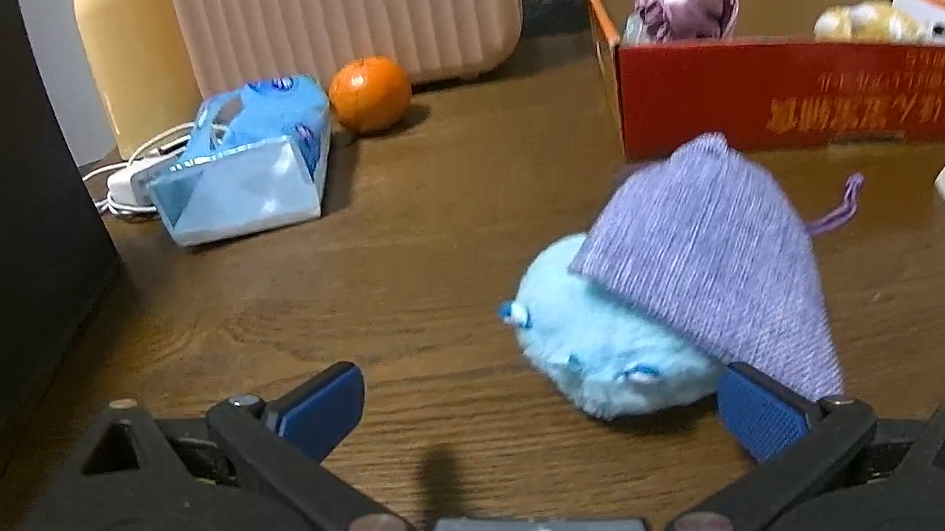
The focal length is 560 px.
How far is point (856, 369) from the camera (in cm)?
17.7
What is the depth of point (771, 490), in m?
0.067
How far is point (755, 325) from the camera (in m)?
0.156
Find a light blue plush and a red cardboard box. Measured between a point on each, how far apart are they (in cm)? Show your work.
Light blue plush: pixel (618, 363), depth ≈ 15.5 cm
Red cardboard box: pixel (767, 87), depth ≈ 29.0 cm
Offset in the image plane ≈ 15.8 cm
Depth offset = 29.0 − 15.5 = 13.5 cm
Straight-line distance = √(offset in the image plane² + depth offset²) = √(15.8² + 13.5²) = 20.8 cm
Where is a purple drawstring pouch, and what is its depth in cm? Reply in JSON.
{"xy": [700, 241], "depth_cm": 16.9}
